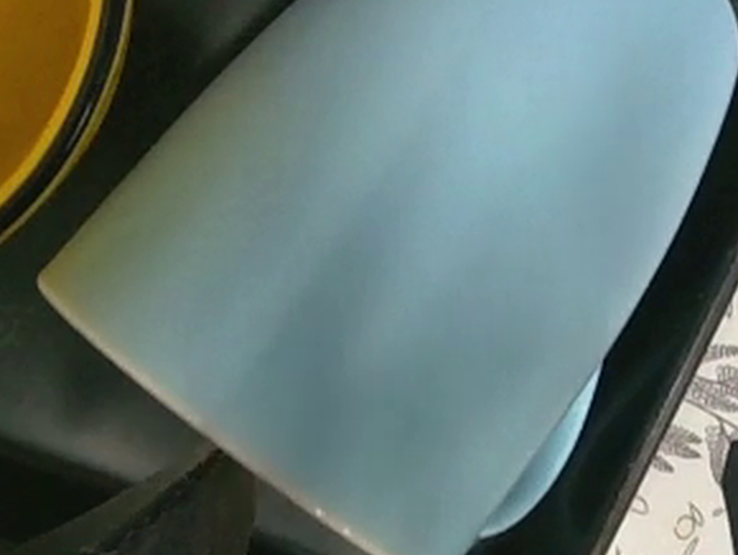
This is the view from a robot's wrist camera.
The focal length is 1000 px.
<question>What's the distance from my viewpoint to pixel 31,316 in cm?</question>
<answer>20.2 cm</answer>
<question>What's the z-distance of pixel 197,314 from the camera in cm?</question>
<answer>14.0 cm</answer>
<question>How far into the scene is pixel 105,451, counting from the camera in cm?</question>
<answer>20.8 cm</answer>
